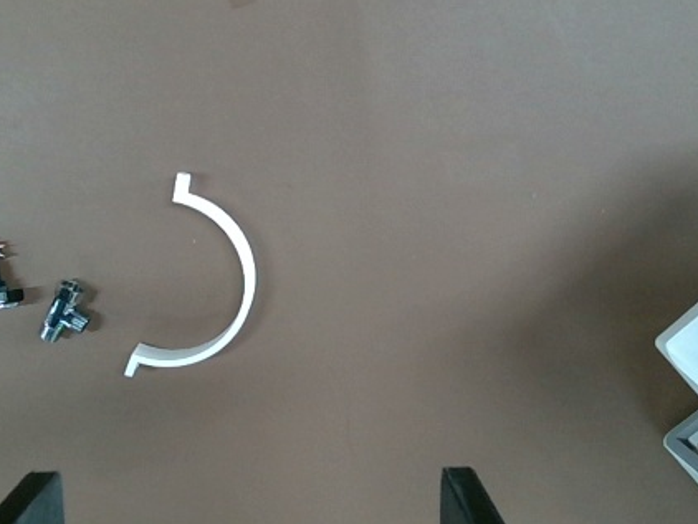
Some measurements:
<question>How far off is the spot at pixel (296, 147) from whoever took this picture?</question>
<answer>560 mm</answer>
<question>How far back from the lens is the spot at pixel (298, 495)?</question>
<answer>625 mm</answer>
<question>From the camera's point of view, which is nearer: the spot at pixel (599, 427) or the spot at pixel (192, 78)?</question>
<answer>the spot at pixel (192, 78)</answer>
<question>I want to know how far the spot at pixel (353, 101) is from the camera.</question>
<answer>554 mm</answer>
